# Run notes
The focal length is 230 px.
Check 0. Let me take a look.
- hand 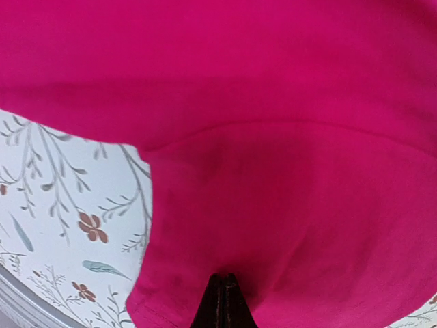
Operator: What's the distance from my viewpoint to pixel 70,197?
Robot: The camera is 0.095 meters from pixel 70,197.
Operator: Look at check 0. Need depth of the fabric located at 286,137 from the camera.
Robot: 0.080 meters from the camera.
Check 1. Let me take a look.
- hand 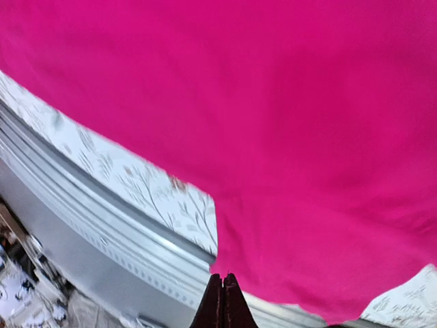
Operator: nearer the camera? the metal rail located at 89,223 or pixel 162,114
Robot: Pixel 162,114, it seems.
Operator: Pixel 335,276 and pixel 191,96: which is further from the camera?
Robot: Farther: pixel 335,276
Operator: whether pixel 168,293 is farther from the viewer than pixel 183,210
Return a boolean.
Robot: True
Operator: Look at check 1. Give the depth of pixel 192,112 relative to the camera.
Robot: It's roughly 0.143 meters from the lens.
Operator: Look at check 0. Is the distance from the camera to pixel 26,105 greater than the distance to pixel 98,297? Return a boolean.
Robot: False
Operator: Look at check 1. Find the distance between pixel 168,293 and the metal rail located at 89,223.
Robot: I get 0.146 meters.
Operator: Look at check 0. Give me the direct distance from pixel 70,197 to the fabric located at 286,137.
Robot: ~0.100 meters
